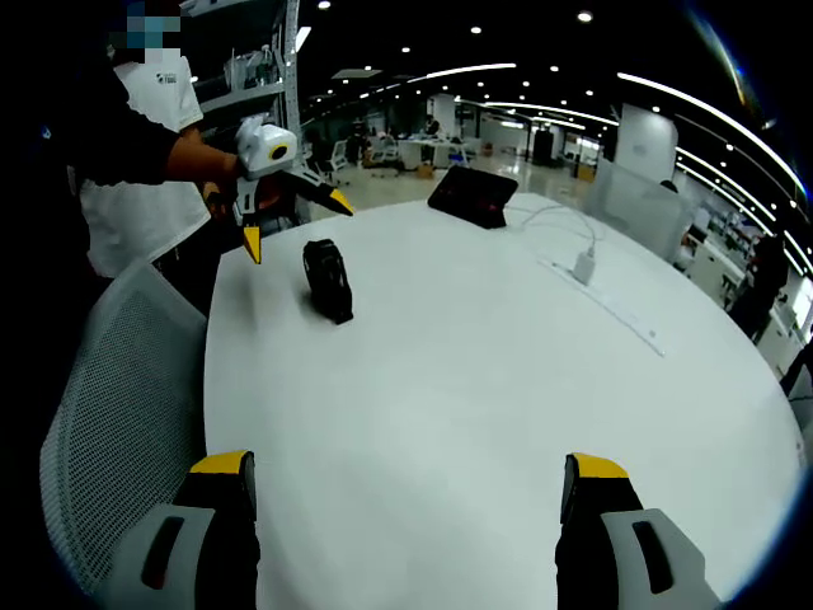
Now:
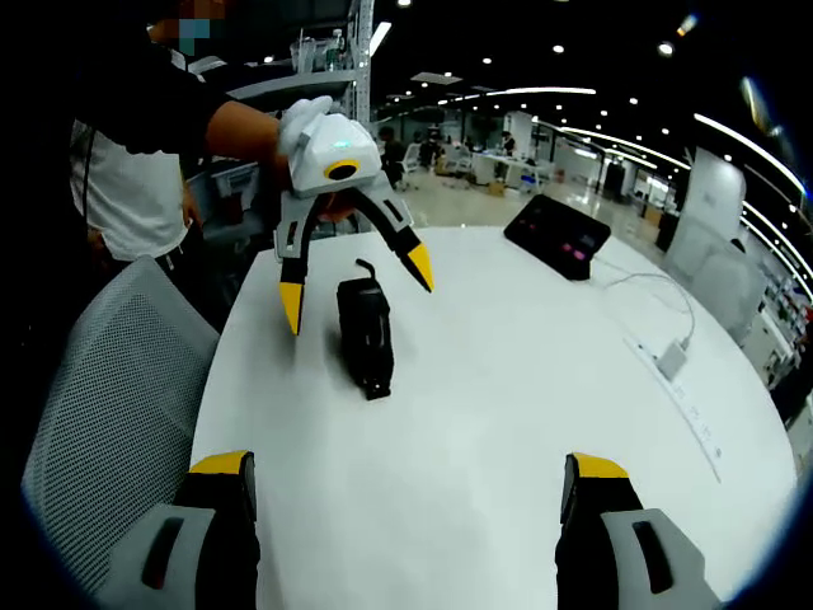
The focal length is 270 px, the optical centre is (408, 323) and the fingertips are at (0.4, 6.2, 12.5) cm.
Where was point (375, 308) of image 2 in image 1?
[333, 254]
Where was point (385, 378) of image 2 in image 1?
[347, 307]
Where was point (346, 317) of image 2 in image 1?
[311, 267]
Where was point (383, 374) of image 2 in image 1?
[345, 302]
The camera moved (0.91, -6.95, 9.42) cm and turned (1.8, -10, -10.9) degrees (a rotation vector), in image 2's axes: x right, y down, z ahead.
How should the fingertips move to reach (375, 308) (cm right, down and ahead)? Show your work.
Match in image 1: (333, 254)
Lens distortion: too large to triangulate
Estimated depth: about 23.6 cm
Right of the camera = (x - centre x) * depth / focal length = (375 - 408) * 23.6 / 270 = -2.9 cm
Down from the camera = (y - centre y) * depth / focal length = (308 - 323) * 23.6 / 270 = -1.3 cm
Offset = (right, down, depth) - fingertips = (-2.9, -1.3, 23.6) - (0.4, 6.2, 12.5) = (-3.3, -7.5, 11.1) cm
Between the fingers? no
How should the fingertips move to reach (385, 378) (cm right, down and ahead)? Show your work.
Match in image 1: (347, 307)
Lens distortion: small
Corrected for the turn = (347, 307) rotated by (-1.8, 10, 10.9) degrees = (398, 309)
Parallax in y = 309 - 378 = -69 px
Pixels from centre = 309 - 323 = -14 px
Depth = (focal length * move down - pixels from centre * move ahead) / parallax = (270 * (-6.95) - (-14) * 9.42) / (-69) = (-1876.5 - (-131.88)) / (-69) = -1744.62 / (-69) = 25.3 cm
Right of the camera = (x - centre x) * depth / focal length = (385 - 408) * 25.3 / 270 = -2.2 cm
Down from the camera = (y - centre y) * depth / focal length = (378 - 323) * 25.3 / 270 = 5.2 cm
Offset = (right, down, depth) - fingertips = (-2.2, 5.2, 25.3) - (0.4, 6.2, 12.5) = (-2.6, -1.0, 12.8) cm
Between the fingers? no
